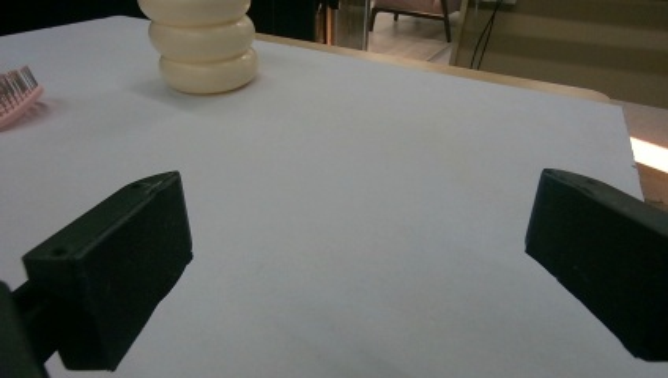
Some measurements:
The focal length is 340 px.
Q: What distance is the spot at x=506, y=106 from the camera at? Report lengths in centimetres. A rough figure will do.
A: Roughly 33 cm
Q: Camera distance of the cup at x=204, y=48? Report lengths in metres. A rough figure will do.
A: Roughly 0.32 m
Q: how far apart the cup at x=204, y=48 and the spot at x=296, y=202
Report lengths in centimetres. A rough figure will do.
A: Roughly 20 cm
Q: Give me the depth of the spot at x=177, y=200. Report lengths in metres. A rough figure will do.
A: Roughly 0.08 m
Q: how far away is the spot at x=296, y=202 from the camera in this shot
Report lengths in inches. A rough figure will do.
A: Roughly 8 in
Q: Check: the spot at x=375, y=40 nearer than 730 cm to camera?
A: Yes
